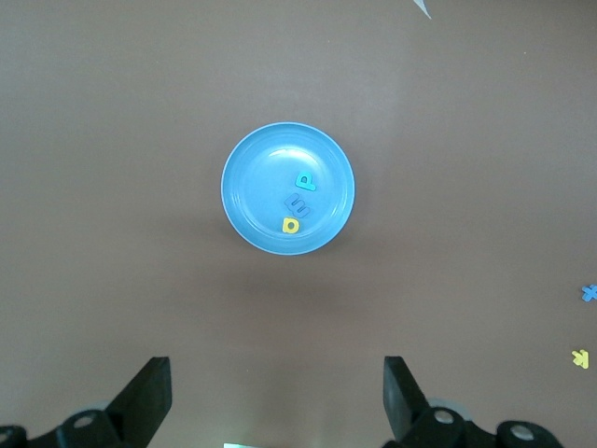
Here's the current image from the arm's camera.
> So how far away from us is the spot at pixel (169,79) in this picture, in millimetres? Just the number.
525
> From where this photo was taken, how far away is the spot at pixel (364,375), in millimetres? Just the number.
627
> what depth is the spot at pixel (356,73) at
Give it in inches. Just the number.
20.6
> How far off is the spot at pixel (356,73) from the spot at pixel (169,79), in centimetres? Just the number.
27.4
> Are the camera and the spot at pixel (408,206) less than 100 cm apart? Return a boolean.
True
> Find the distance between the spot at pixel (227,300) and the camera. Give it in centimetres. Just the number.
59.7
